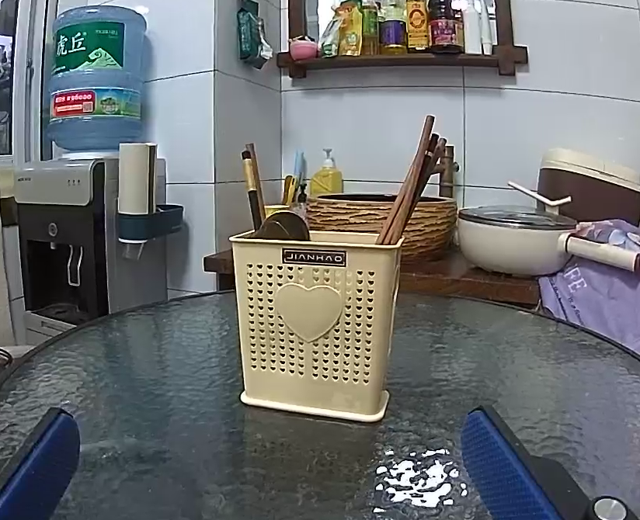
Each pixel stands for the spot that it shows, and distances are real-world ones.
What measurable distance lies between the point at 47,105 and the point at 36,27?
0.26 meters

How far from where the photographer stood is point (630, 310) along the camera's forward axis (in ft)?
2.54

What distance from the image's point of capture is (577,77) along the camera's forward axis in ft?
3.96

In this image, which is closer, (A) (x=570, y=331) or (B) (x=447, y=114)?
(A) (x=570, y=331)

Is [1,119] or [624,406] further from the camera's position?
[1,119]

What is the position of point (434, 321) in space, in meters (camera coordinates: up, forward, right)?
(-0.091, 0.703, 0.173)

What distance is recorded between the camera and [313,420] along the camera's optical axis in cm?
40.8

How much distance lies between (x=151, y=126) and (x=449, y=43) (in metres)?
0.87

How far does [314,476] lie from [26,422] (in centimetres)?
26.3

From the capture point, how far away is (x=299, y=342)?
1.337ft

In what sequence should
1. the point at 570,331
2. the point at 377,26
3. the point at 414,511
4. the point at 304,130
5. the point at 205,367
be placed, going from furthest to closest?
the point at 304,130, the point at 377,26, the point at 570,331, the point at 205,367, the point at 414,511

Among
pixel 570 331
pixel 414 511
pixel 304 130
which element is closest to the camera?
pixel 414 511

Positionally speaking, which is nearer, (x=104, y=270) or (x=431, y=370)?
(x=431, y=370)

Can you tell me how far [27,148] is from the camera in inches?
46.67

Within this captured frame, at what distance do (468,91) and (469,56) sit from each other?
12.6cm

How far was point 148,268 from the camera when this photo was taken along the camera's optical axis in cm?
122.7

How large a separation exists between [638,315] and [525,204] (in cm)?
63.3

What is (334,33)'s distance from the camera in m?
1.34

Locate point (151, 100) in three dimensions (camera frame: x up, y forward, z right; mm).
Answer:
(456, 1240, -468)

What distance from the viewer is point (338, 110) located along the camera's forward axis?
1481mm

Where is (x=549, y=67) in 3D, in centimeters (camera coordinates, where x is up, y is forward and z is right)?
(57.2, 123.2, 69.8)

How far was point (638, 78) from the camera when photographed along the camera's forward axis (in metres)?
1.13

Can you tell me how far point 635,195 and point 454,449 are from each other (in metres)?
1.01
